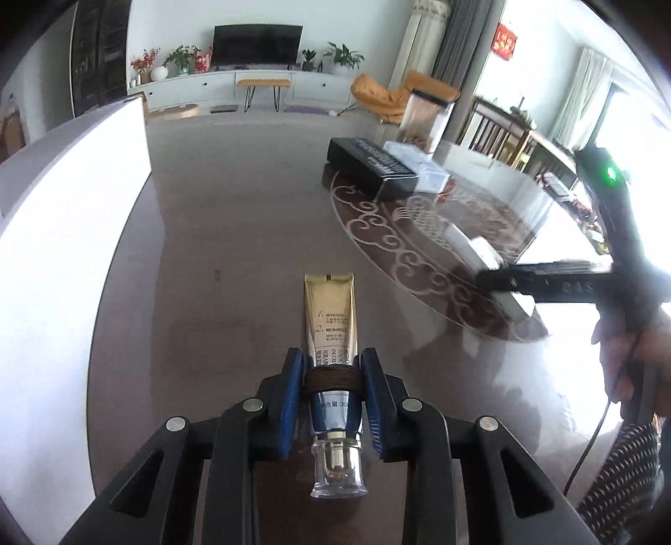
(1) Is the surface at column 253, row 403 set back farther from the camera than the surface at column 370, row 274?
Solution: nope
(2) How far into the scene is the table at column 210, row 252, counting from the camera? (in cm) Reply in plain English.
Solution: It's about 18.2 cm away.
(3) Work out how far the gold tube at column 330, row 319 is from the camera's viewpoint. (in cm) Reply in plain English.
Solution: I'd say 14.0 cm.
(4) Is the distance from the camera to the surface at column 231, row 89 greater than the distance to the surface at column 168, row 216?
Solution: yep
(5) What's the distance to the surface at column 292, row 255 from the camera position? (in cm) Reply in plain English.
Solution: I'd say 19.4 cm.
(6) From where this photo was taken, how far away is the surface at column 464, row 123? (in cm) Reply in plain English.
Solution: Estimated at 192.1 cm.
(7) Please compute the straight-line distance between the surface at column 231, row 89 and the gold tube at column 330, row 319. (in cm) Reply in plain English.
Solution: That's roughly 285.5 cm.
